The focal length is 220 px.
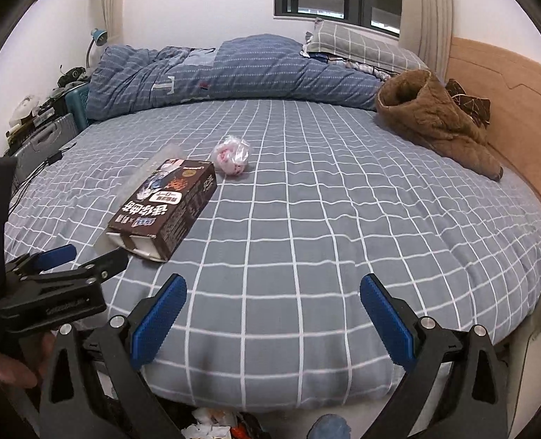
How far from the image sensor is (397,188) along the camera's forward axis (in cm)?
33.4

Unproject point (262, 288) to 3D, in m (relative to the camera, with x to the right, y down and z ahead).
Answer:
(-0.008, 0.065, 0.196)

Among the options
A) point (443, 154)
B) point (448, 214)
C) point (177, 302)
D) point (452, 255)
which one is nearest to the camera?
point (177, 302)

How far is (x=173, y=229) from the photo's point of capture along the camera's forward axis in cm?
22.2

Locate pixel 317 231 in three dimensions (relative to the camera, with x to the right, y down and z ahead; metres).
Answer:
(0.056, 0.014, 0.258)

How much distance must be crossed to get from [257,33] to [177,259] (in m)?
1.25

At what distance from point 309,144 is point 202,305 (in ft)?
1.30

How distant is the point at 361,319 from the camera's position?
0.18 meters

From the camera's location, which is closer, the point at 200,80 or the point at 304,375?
the point at 304,375

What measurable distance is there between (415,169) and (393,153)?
0.08 m

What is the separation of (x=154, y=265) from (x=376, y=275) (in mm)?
249

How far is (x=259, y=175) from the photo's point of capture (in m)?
0.35

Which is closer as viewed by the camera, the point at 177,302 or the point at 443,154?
the point at 177,302

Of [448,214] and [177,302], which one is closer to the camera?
[177,302]

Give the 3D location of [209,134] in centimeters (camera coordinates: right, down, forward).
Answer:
(-15.7, -21.8, 51.3)

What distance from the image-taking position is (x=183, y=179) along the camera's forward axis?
10.27 inches

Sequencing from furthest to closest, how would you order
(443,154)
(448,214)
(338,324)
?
(443,154) > (448,214) > (338,324)

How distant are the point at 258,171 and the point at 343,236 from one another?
18.1 cm

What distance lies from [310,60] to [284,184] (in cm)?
73.5

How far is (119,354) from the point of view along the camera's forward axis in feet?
0.15

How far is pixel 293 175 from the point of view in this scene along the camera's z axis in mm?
348

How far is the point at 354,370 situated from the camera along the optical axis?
0.15m

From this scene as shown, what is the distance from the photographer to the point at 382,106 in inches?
22.17
